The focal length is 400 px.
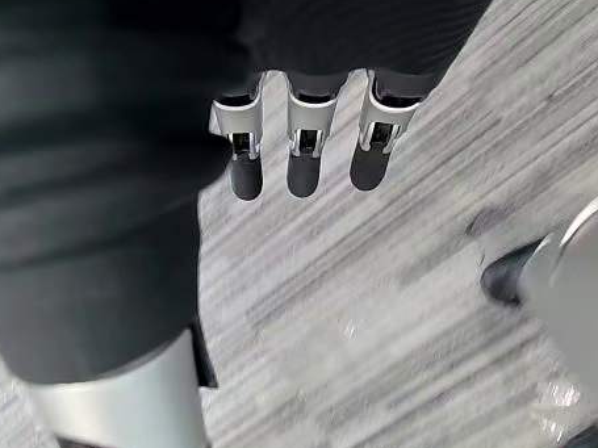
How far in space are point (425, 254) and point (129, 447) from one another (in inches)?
22.29

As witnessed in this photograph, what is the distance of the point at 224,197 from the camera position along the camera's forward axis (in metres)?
0.668

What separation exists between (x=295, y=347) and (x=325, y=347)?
0.159 feet

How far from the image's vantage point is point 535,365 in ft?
1.808

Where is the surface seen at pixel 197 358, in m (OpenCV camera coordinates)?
(-0.018, 0.024, 0.069)

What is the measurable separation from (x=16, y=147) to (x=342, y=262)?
58.2 centimetres

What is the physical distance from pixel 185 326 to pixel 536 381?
2.039 feet

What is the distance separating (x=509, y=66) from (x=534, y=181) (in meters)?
0.163

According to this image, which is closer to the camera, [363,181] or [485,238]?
[363,181]

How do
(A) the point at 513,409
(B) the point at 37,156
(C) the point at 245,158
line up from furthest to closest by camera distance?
(A) the point at 513,409 → (C) the point at 245,158 → (B) the point at 37,156

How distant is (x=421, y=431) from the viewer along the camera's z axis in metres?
0.583

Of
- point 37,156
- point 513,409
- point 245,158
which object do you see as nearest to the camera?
point 37,156

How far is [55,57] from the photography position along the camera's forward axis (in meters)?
0.042

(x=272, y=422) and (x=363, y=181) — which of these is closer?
(x=363, y=181)

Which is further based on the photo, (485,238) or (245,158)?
(485,238)

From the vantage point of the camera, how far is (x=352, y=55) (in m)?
0.083

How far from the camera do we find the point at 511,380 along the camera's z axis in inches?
21.94

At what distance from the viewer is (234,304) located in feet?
2.160

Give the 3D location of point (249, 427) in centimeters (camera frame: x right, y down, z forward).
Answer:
(-8.2, 33.4, 64.6)

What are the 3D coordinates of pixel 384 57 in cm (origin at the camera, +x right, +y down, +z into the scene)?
(1.8, -3.5, 8.6)

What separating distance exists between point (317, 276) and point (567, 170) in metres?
0.365

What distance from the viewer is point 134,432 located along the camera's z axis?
5.9 centimetres

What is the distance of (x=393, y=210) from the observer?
1.963 feet
